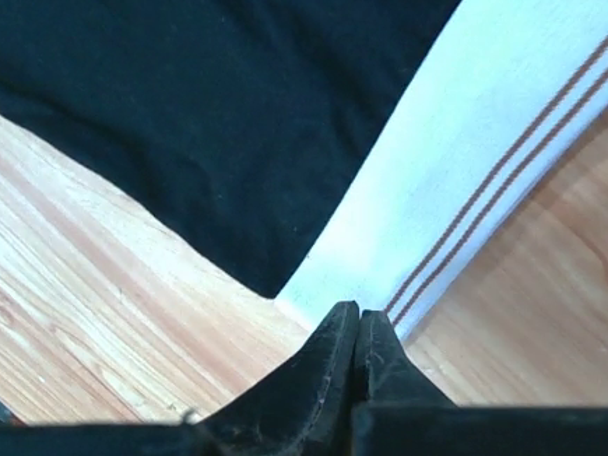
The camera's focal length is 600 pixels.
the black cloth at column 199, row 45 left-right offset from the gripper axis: Left by 4.4 cm
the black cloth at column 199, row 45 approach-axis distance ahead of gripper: 6.1 cm
